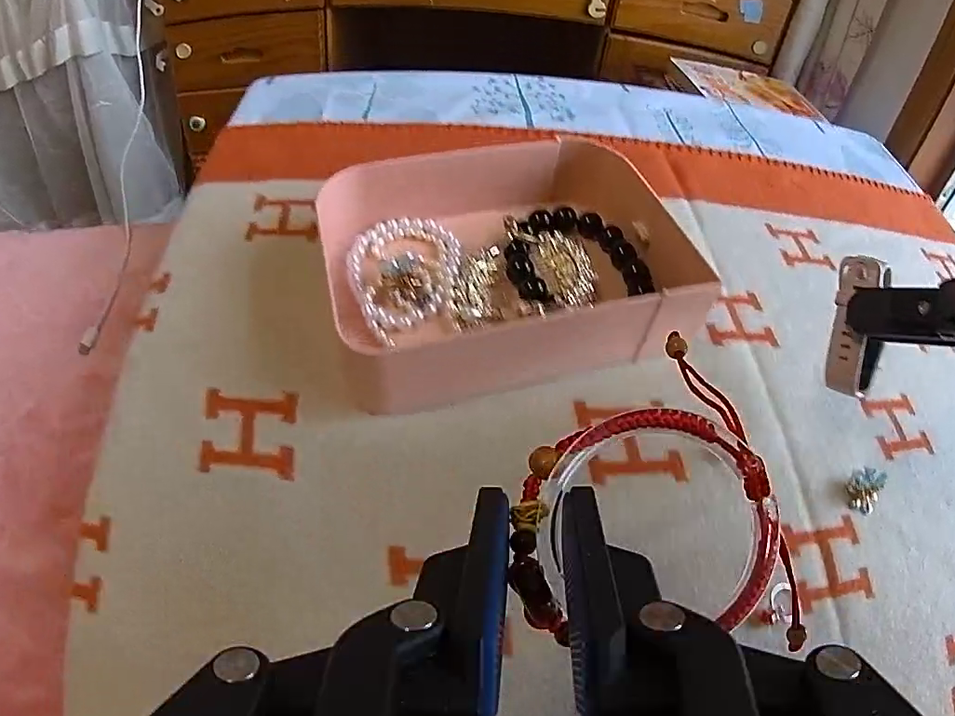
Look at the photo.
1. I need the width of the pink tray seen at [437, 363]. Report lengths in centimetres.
18.5 centimetres.
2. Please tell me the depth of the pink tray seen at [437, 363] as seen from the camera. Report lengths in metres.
0.234 metres.
